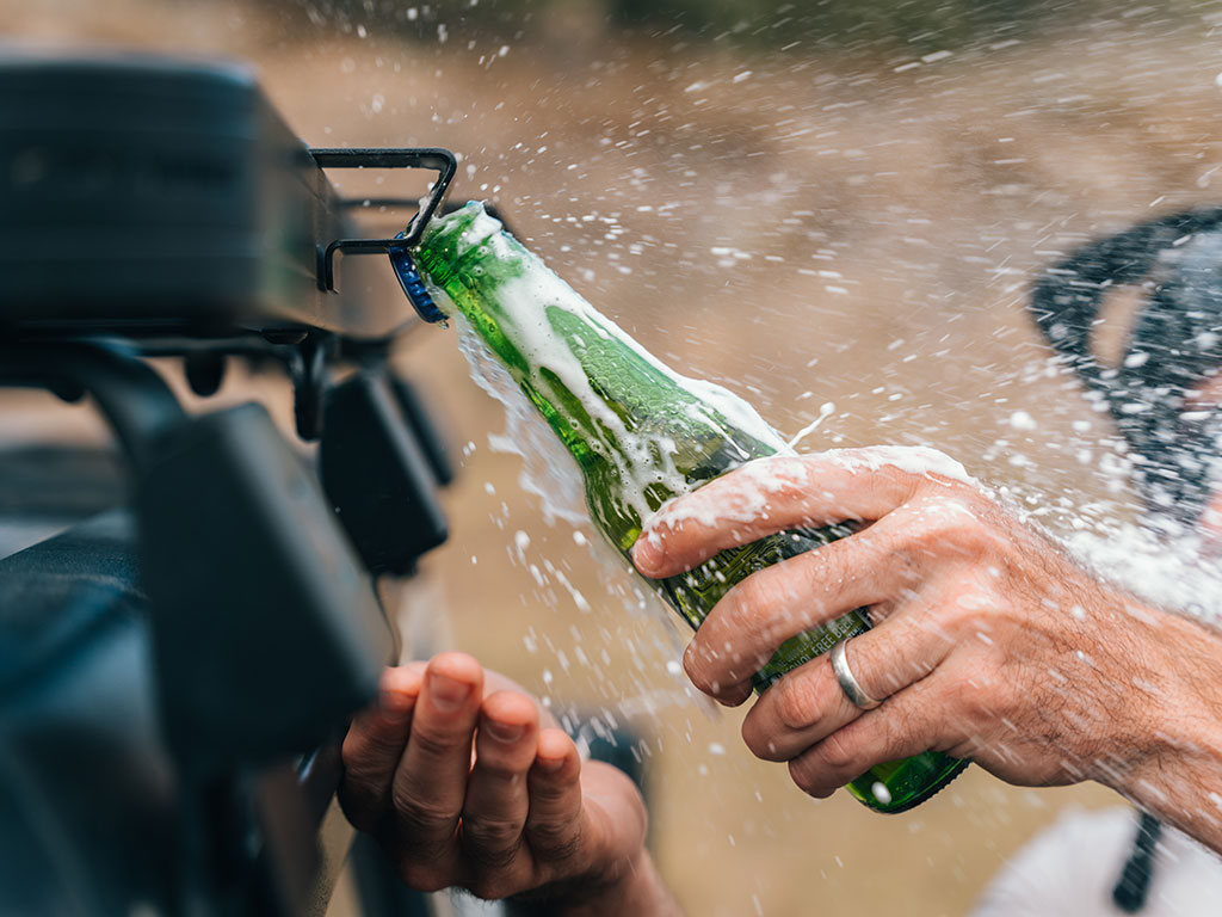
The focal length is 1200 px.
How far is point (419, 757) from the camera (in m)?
0.286
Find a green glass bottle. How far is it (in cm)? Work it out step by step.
Pixel: (640, 438)
Edge pixels: (449, 217), (937, 791)
Span in the image = √((937 − 449)² + (791 − 217)²) = 753 px
True span ≈ 22.0 cm
Distance = focal length × true span ÷ span in the image = 1200 × 22.0 ÷ 753 = 35.1 cm
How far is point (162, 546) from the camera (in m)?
0.193
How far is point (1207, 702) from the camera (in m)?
0.312
